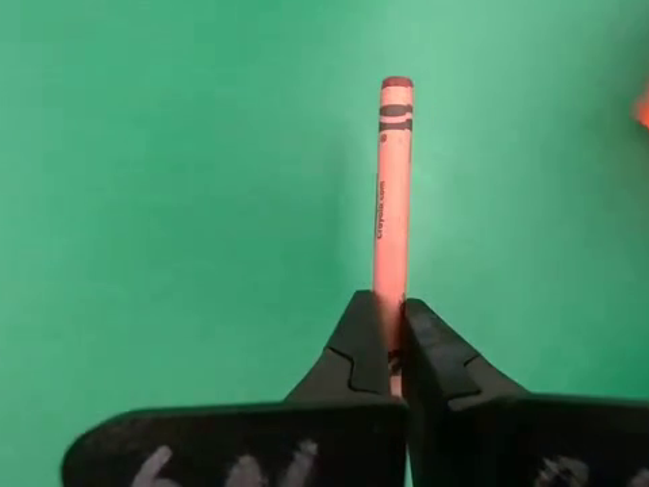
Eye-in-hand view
depth of point x=203, y=391
Answer in meters. Format: JSON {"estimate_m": 0.18}
Determine the distance from point x=11, y=428 to point x=360, y=89. Answer in meters. Format: JSON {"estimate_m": 0.19}
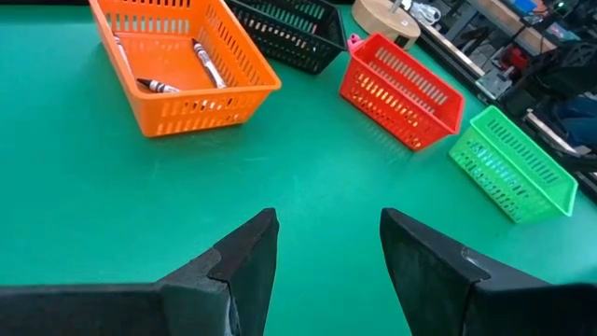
depth of point x=53, y=115
Answer in meters. Format: JSON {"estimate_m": 0.21}
Determine the distance from point x=28, y=182 to point x=355, y=249. Answer in meters. Format: JSON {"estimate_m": 0.23}
